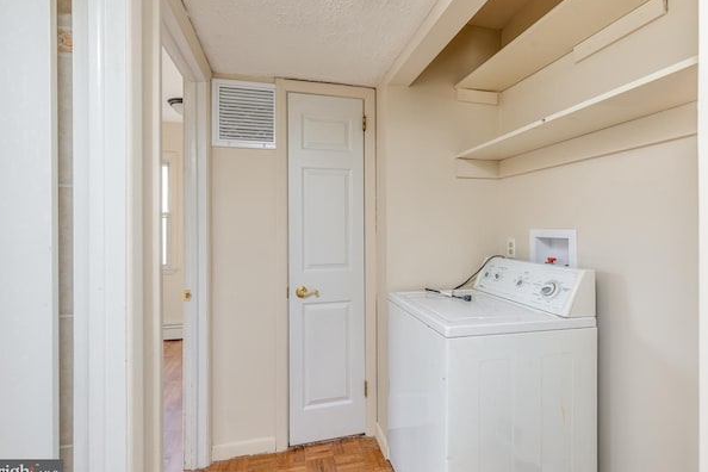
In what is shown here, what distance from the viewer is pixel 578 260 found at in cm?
143

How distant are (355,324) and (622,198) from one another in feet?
4.93

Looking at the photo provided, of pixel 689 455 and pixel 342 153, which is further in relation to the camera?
pixel 342 153

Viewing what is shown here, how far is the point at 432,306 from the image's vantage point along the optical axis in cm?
149

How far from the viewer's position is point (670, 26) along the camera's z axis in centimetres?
105

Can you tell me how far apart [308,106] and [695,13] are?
1.69 m

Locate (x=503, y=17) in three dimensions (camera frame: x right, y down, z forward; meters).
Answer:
(0.86, -1.25, 1.84)

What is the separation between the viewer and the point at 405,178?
6.18 ft

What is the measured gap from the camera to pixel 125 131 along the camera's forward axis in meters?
0.81

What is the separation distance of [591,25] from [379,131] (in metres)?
1.10

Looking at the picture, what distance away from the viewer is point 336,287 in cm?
206

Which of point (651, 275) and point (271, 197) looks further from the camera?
point (271, 197)

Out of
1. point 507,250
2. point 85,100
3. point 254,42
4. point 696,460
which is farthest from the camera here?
point 507,250

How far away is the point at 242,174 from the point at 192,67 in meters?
0.58

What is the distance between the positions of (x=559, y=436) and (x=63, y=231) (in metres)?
1.73

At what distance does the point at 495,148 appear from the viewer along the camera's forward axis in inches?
65.1

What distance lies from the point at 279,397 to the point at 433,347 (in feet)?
3.80

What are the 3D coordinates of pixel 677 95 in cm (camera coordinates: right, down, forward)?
(100, -43, 99)

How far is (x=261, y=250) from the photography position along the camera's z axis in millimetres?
1978

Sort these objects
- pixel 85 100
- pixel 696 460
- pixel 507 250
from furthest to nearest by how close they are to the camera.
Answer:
1. pixel 507 250
2. pixel 696 460
3. pixel 85 100

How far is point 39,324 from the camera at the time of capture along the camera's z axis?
78cm

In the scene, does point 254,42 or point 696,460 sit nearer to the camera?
point 696,460

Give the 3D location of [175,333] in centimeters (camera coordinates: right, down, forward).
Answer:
(-205, 112, 387)
